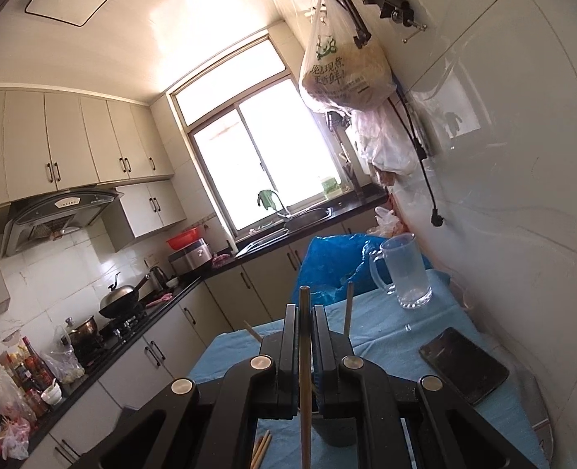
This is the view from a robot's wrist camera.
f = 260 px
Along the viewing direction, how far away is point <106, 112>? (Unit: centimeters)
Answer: 153.8 cm
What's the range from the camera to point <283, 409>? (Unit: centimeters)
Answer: 5.9 cm
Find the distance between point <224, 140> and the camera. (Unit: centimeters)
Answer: 222.9 cm
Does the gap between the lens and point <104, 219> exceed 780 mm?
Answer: yep
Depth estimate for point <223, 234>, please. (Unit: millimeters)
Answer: 2305 mm
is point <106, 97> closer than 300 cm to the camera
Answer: yep
